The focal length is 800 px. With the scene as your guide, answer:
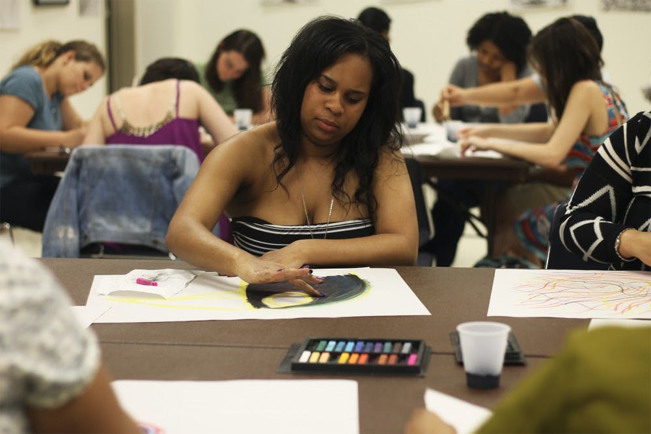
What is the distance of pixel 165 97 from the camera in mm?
3326

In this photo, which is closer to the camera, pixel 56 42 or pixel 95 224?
pixel 95 224

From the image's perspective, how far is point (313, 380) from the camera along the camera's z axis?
108 cm

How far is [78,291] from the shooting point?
1.56m

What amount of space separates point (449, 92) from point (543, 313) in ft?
10.7

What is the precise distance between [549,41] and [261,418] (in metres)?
2.65

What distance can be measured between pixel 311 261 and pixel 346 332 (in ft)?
1.48

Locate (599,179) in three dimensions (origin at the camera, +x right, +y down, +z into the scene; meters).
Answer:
(0.65, -0.09, 1.89)

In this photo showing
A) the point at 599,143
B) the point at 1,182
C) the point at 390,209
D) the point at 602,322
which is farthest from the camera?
the point at 1,182

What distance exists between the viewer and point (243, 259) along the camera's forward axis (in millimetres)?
1602

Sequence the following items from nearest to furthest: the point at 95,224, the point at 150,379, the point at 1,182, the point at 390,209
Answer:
the point at 150,379 < the point at 390,209 < the point at 95,224 < the point at 1,182

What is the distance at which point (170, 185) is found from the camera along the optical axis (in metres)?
2.78

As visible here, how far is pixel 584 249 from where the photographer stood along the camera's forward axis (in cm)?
184

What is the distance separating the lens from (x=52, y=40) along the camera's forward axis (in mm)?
4207

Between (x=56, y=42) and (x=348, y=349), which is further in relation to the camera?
(x=56, y=42)

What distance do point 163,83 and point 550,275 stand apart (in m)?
2.14

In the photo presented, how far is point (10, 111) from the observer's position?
3.78 meters

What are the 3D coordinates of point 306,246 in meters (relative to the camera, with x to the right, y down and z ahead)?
(-0.04, 0.07, 1.74)

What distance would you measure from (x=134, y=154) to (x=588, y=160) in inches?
73.8

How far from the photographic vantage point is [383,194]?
197cm

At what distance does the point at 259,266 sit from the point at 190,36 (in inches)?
230

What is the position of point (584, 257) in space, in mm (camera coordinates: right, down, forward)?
(600, 95, 1852)

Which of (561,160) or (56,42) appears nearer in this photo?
(561,160)
